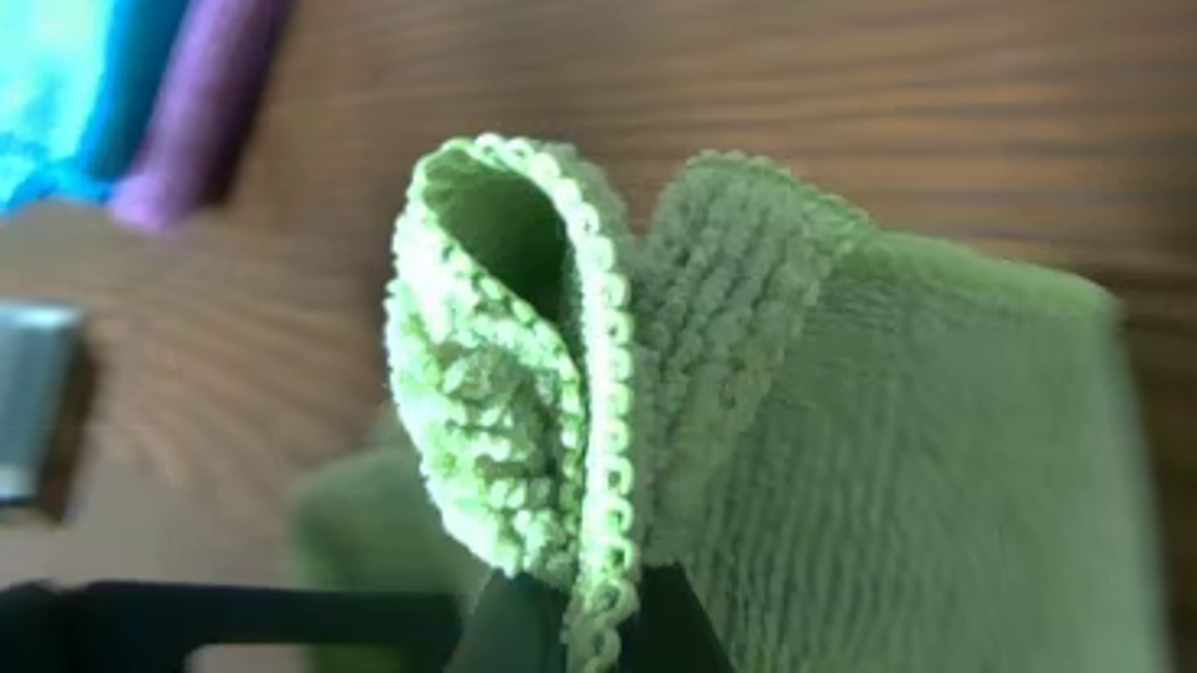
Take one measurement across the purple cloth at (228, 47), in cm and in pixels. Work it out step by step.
Actual span ≈ 3.2 cm
Edges: (182, 29), (267, 62)
Span in pixels = sqrt((267 - 182)^2 + (62 - 29)^2) = 91 px
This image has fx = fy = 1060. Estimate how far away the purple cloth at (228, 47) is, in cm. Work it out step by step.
Distance = focal length * actual span / span in pixels = 1060 * 3.2 / 91 = 37.3 cm
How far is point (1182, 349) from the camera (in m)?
0.143
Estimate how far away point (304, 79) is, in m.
0.371
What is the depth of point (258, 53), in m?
0.394
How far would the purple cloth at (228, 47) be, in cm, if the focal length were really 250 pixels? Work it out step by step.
Distance = focal length * actual span / span in pixels = 250 * 3.2 / 91 = 8.8 cm
